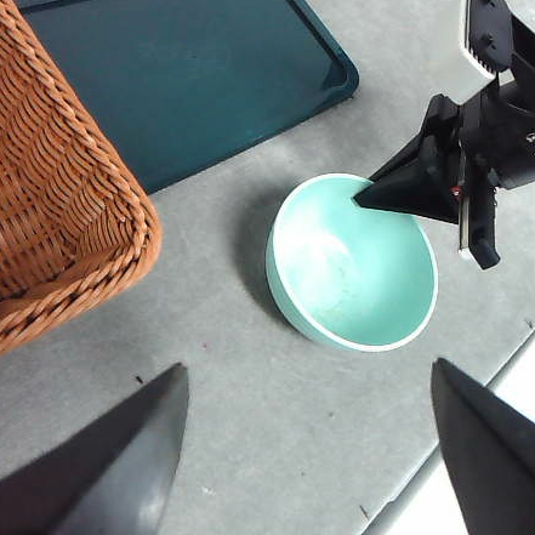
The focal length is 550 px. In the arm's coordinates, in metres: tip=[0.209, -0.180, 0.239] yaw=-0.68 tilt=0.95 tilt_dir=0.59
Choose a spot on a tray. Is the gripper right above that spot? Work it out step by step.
Tray: pixel (176, 62)
Going straight down, the gripper lands at: (163, 492)
Error right in the image ≈ -0.032 m (as if seen from straight overhead; perspective puts the point's pixel right of the landing spot)
Error up in the image ≈ 0.291 m
Image right, in the arm's axes = (cos(yaw), sin(yaw)) = (cos(-0.68), sin(-0.68)) = (0.778, -0.629)
Image up, in the arm's axes = (-sin(yaw), cos(yaw)) = (0.629, 0.778)
Move = error right · image right + error up · image up = -0.032 · (0.778, -0.629) + 0.291 · (0.629, 0.778) = (0.158, 0.247) m
Goal = tip + move = (0.209, -0.180) + (0.158, 0.247) = (0.367, 0.067) m
Length of the move = √(0.158² + 0.247²) = 0.293 m
Lined up (within 0.02 m)? 0.293 ≥ 0.02, so no
